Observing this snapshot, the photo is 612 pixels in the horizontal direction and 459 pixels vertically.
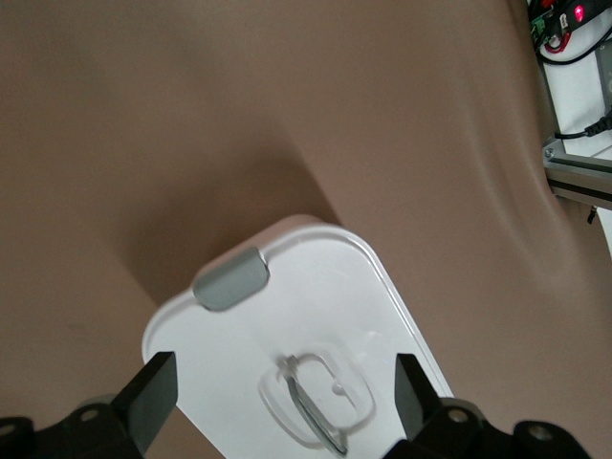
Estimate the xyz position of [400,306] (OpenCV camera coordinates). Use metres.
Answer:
(0.085, 0.068, 0.344)

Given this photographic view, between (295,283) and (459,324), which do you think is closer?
(295,283)

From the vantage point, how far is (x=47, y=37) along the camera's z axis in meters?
0.37

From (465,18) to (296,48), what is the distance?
0.19 metres

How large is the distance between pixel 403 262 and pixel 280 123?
0.792 ft

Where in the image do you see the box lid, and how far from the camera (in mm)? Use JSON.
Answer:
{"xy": [316, 363], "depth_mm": 354}

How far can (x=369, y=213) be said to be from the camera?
1.553 feet

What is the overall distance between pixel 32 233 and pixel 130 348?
18.6cm

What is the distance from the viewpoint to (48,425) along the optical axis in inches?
20.08

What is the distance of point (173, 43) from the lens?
38.7 cm

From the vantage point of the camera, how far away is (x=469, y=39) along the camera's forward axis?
42.2 centimetres

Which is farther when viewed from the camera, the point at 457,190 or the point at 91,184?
the point at 457,190

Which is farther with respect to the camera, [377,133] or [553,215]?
[553,215]

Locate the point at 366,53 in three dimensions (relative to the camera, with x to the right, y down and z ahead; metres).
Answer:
(0.065, -0.203, 0.413)

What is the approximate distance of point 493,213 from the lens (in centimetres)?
49.5

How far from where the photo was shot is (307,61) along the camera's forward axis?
40.8 cm

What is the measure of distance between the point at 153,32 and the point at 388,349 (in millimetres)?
400

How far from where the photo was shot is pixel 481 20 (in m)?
0.42
